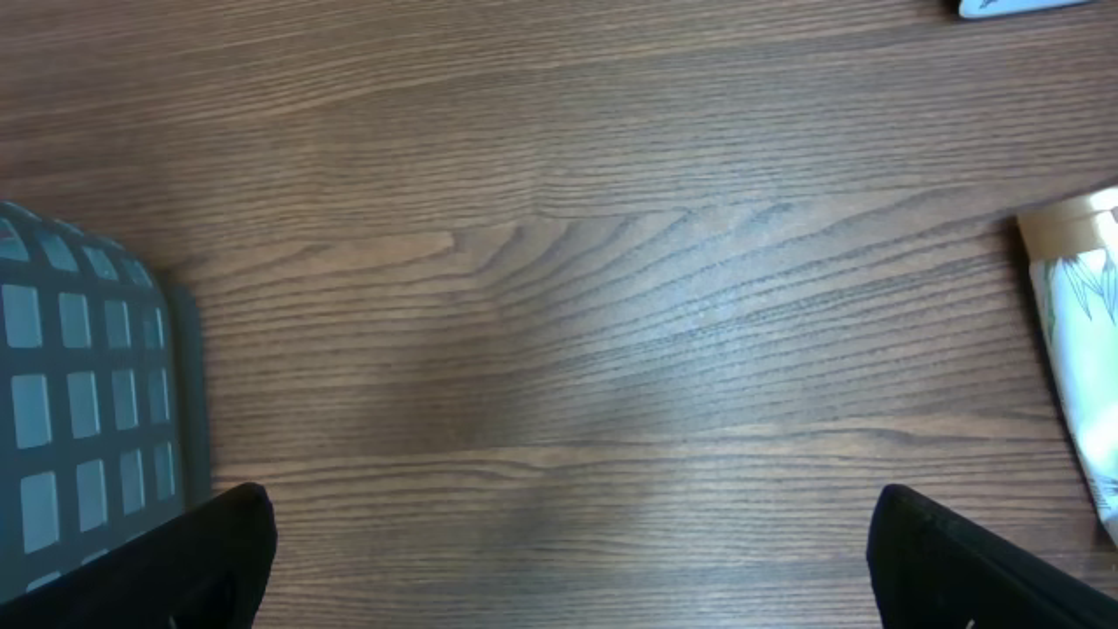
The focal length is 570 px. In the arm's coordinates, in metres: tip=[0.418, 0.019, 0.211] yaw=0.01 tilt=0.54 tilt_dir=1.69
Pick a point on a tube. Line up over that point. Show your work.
Tube: pixel (1069, 229)
Going straight down, the gripper lands at: (584, 411)
Gap right in the picture ≈ 0.237 m
Gap up in the picture ≈ 0.093 m
Picture right, in the arm's axes = (cos(yaw), sin(yaw)) = (cos(0.01), sin(0.01)) = (1.000, 0.010)
Picture up, in the arm's axes = (-sin(yaw), cos(yaw)) = (-0.010, 1.000)
Move = gap right × picture right + gap up × picture up = 0.237 × (1.000, 0.010) + 0.093 × (-0.010, 1.000) = (0.236, 0.095) m
New position = tip + move = (0.418, 0.019) + (0.236, 0.095) = (0.654, 0.114) m
Length of the move = √(0.236² + 0.095²) = 0.254 m
Lined up before the move (within 0.02 m)? 0.254 ≥ 0.02, so no
